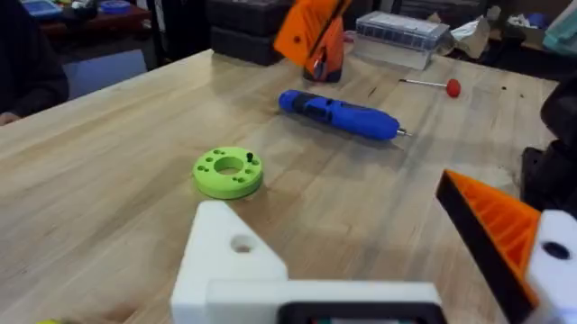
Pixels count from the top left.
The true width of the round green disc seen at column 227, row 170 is 8.8 centimeters.
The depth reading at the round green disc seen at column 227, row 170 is 44.3 centimeters.
